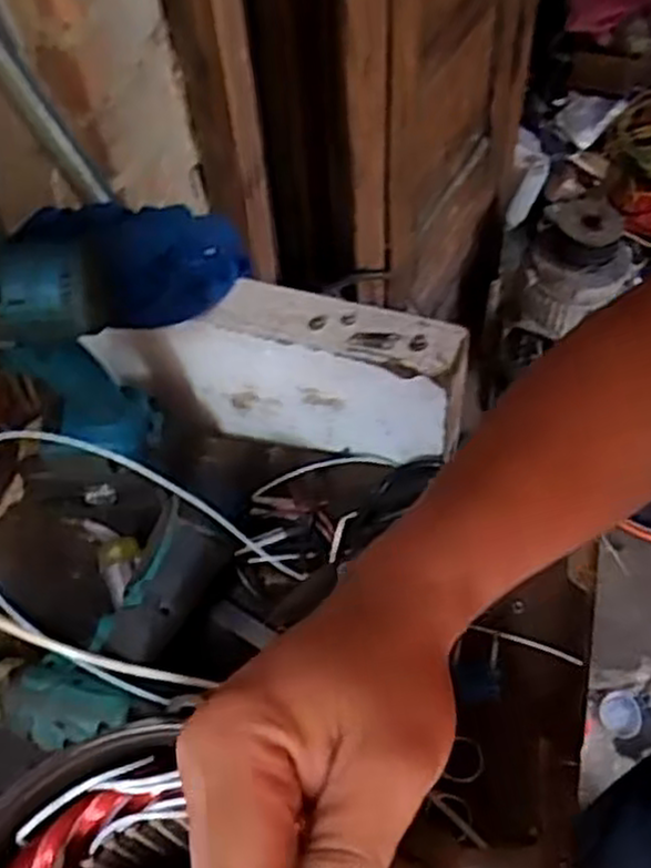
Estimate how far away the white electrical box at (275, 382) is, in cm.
67.5
